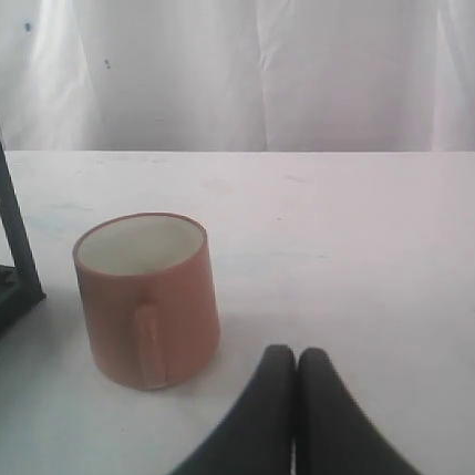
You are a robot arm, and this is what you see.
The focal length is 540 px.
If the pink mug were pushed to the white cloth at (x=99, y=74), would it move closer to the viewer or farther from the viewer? farther
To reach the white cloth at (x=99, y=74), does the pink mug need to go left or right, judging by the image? left
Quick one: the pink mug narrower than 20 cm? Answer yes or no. yes
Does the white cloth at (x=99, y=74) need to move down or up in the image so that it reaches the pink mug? down
